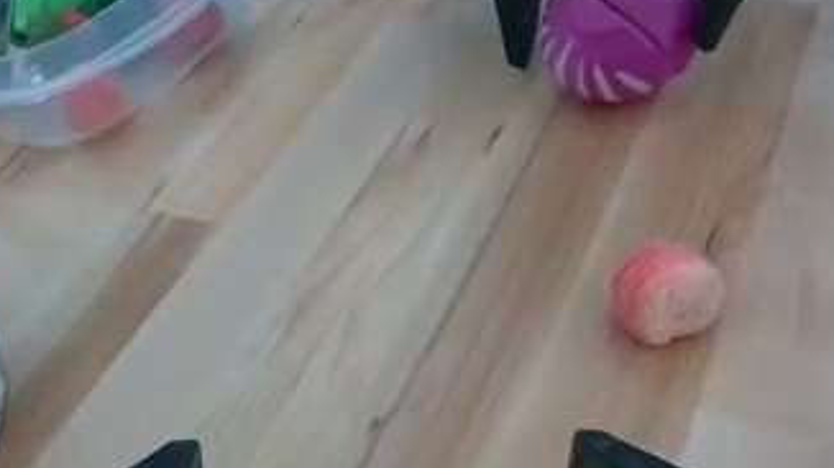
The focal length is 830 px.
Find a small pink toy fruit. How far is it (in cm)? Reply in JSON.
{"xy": [668, 282], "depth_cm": 22.1}
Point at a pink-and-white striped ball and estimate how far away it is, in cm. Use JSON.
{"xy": [622, 3], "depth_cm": 28.3}
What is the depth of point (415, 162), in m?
0.314
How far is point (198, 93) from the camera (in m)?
0.384
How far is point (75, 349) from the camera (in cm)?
29.2
